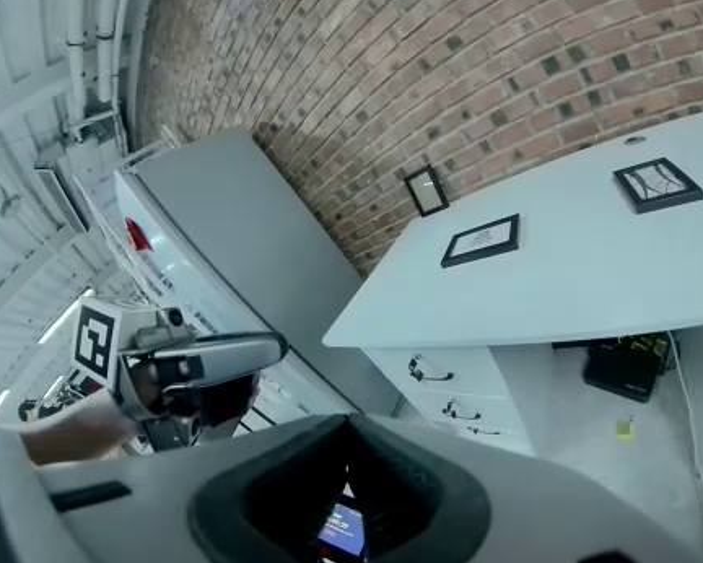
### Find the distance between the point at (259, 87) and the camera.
In this image, the depth of the point at (259, 87) is roughly 83.6 centimeters.

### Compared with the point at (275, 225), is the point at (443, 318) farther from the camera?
No.

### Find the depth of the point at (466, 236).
From the lens, the point at (466, 236) is about 50.6 centimeters away.

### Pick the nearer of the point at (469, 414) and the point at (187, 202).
Between the point at (469, 414) and the point at (187, 202), the one that comes first in depth is the point at (469, 414).

